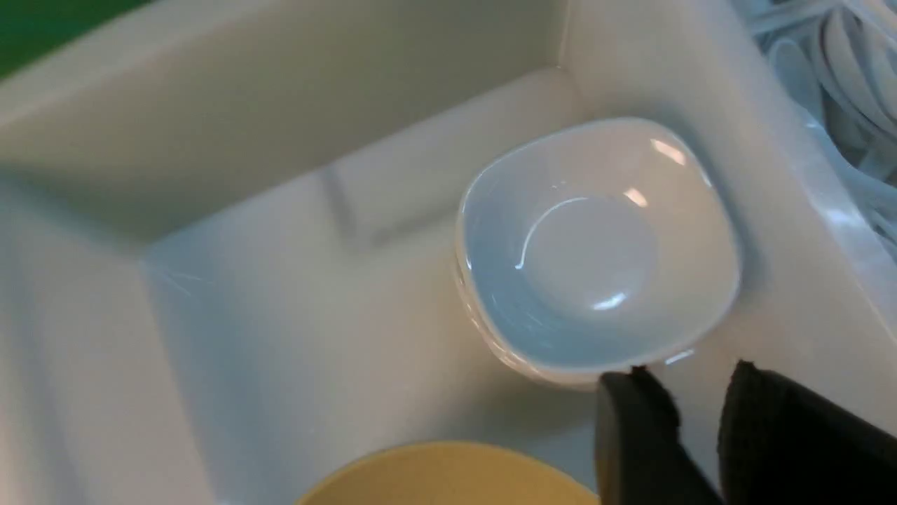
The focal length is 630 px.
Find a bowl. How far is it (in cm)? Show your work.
Position in the image: (596, 250)
Endpoints: (464, 303), (719, 201)
Size in the image = √((719 - 464)² + (303 - 201)²) = 275 px
Actual size ≈ 13.6 cm
Depth = focal length · actual size / size in the image = 630 · 13.6 / 275 = 31.2 cm
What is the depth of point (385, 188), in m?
0.463
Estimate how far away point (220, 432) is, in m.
0.435
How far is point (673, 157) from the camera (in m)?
0.318
